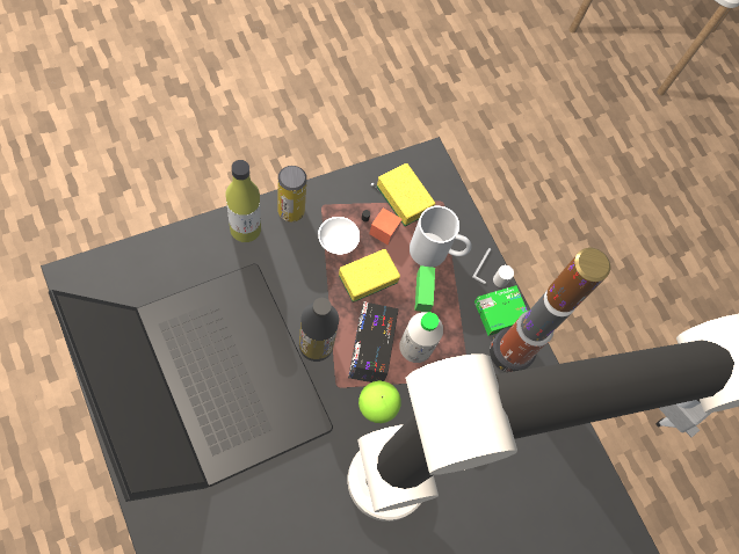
Distance of the mug at (437, 230) from the lens?
(A) 0.81 metres (B) 1.54 metres (C) 0.42 metres
Answer: B
Estimate the camera's range to the box at (374, 342).
(A) 1.38 metres (B) 4.43 metres (C) 2.48 metres
Answer: A
depth from camera for the bowl at (339, 235)
(A) 2.37 metres (B) 3.64 metres (C) 1.54 metres
Answer: C
Along the viewing direction, how far away is pixel (310, 479)?
(A) 1.36 metres (B) 0.90 metres (C) 2.05 metres (D) 0.59 metres
Answer: A
